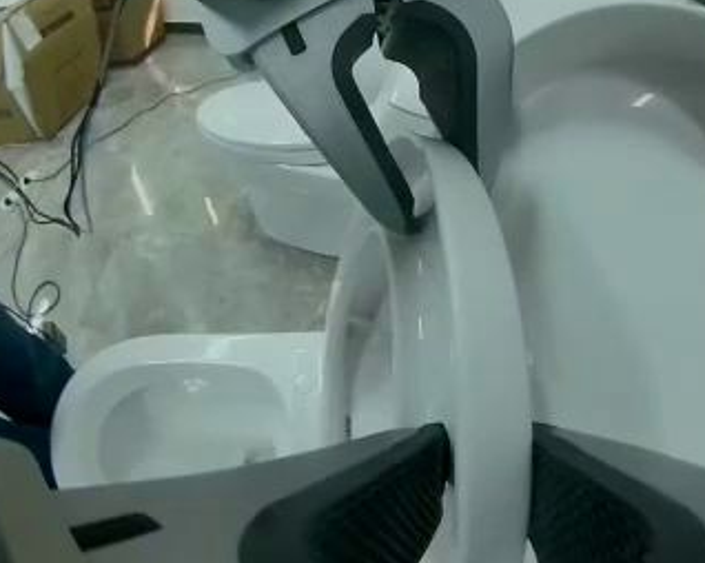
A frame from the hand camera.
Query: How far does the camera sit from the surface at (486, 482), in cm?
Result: roughly 8.1 cm
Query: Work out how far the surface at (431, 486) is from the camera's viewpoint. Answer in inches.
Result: roughly 3.7 in
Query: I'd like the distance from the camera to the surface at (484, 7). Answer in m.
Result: roughly 0.105 m
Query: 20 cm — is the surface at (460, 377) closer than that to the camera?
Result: yes
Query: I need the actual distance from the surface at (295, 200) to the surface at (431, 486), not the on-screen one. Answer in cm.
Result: roughly 103.4 cm
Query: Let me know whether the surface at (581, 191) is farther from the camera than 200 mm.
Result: no
